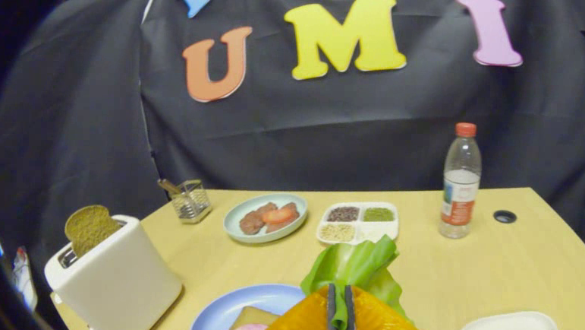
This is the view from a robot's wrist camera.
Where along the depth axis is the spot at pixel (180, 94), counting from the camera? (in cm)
Approx. 91.6 centimetres
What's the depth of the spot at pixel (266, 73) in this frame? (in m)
Approx. 0.776 metres
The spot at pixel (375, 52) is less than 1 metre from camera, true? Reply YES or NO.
YES
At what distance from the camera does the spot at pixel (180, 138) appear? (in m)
Approx. 0.968 metres
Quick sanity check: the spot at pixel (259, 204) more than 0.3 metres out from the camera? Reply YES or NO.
YES
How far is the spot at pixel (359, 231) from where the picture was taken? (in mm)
Approx. 429 millimetres
